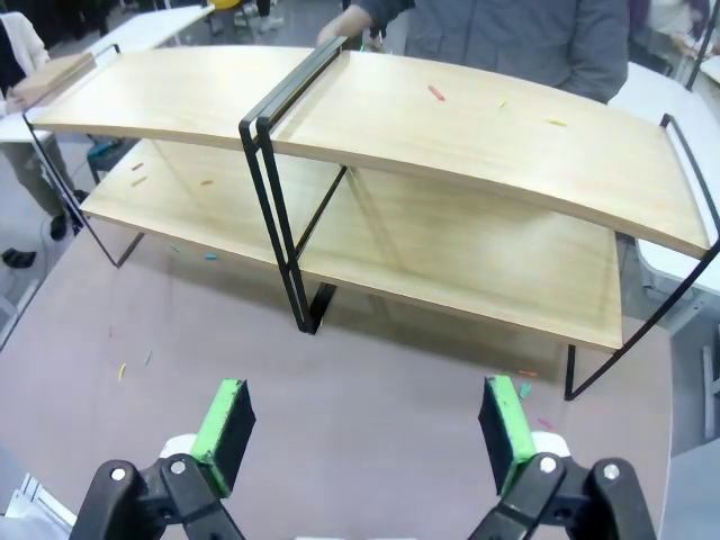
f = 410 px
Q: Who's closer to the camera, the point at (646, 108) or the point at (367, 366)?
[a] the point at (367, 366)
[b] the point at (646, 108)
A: a
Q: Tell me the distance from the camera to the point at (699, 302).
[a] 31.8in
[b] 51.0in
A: a
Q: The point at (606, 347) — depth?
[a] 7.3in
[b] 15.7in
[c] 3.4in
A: b
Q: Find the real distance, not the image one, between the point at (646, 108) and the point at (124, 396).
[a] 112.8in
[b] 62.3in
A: b
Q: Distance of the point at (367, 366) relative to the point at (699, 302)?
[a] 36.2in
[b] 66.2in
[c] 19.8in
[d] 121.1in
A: a
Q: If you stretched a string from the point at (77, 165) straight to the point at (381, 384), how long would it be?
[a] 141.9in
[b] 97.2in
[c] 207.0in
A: b
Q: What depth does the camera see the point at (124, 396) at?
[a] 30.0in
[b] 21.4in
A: b
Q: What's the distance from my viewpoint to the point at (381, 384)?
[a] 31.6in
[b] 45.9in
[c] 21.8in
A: c
